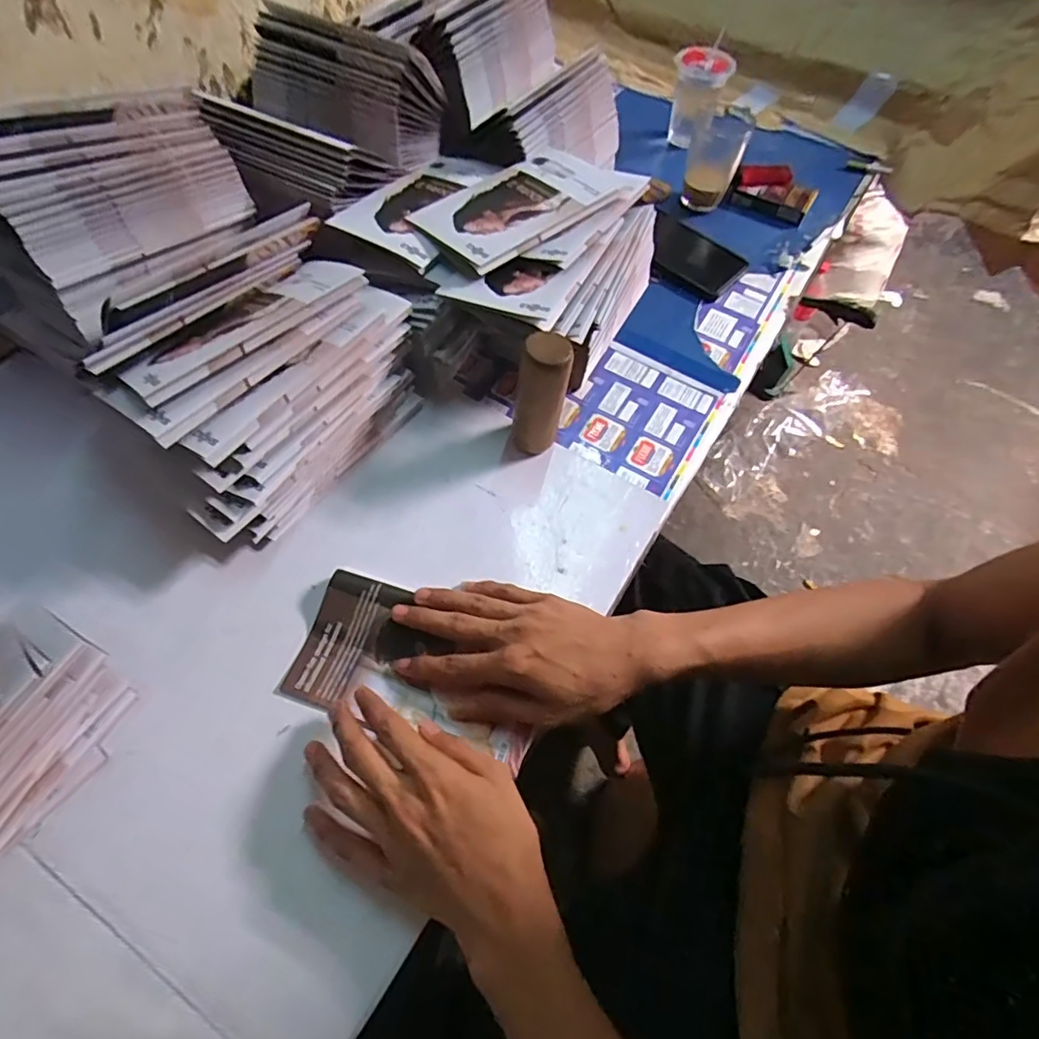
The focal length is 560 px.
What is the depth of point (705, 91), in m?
0.674
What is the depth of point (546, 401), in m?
0.447
